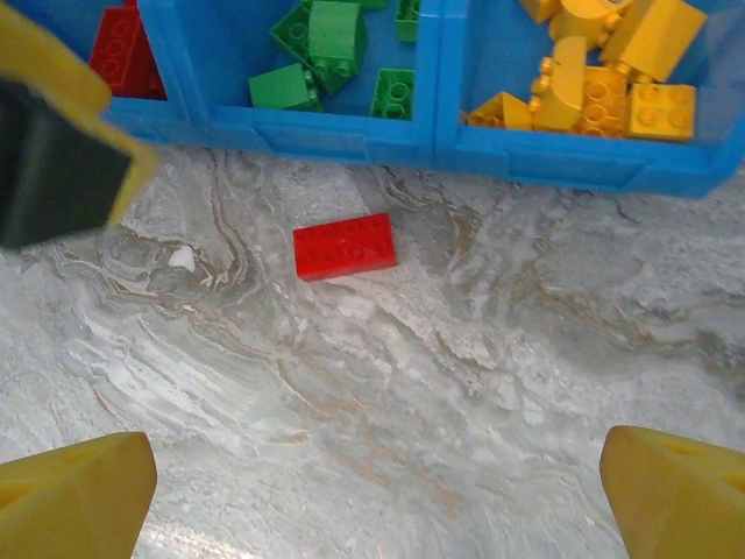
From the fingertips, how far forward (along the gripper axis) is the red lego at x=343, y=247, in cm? 20.1
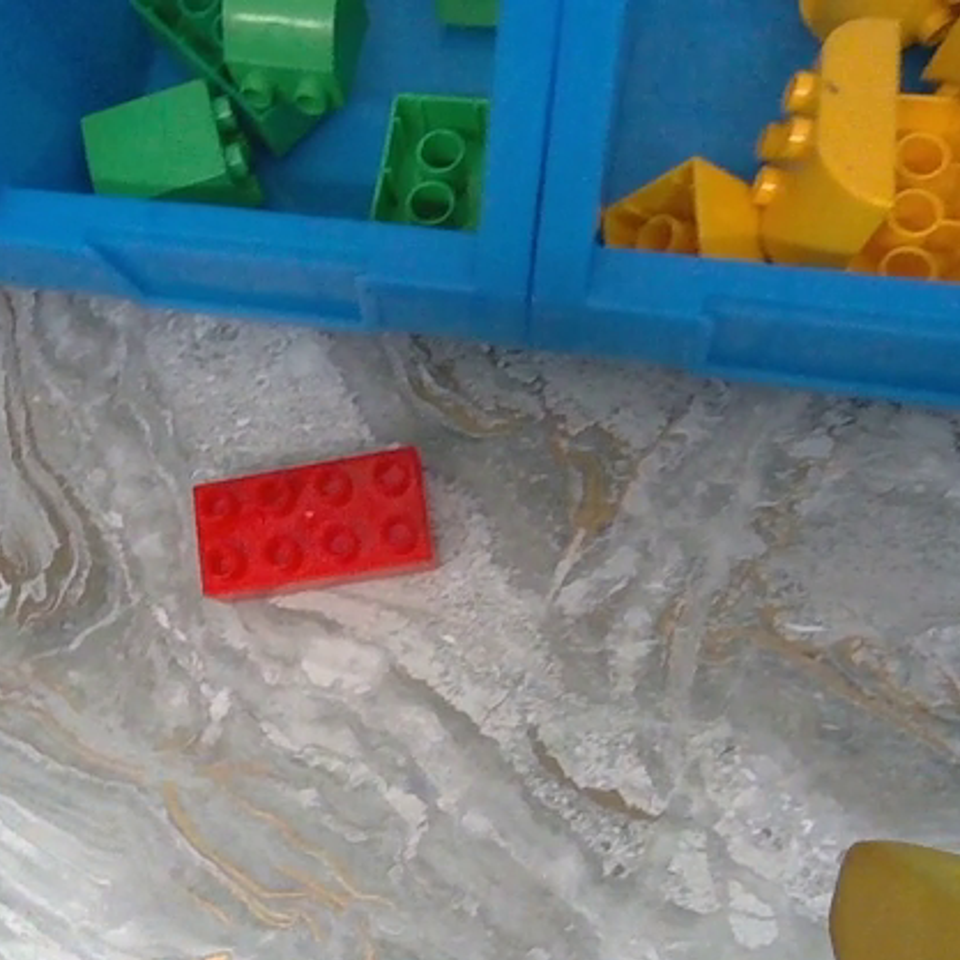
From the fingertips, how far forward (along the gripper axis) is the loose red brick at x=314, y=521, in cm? 15.5
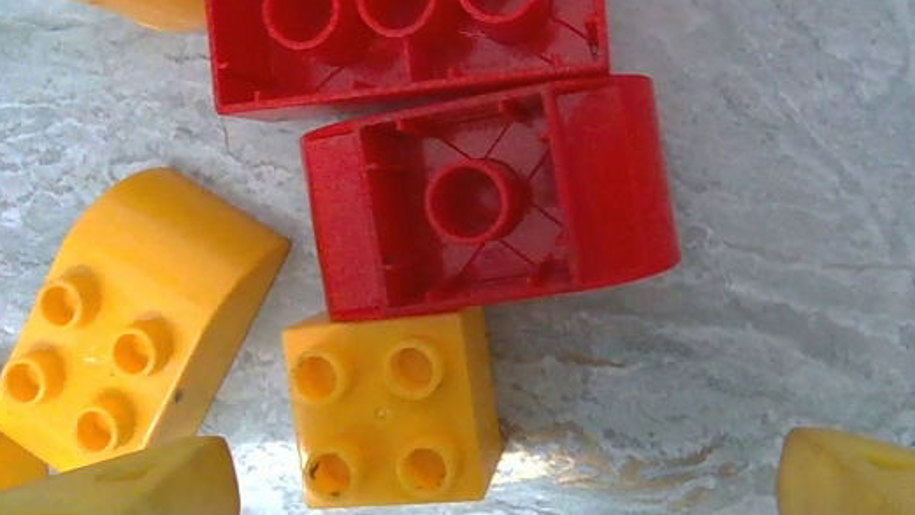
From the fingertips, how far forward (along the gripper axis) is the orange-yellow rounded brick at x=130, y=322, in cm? 3.1
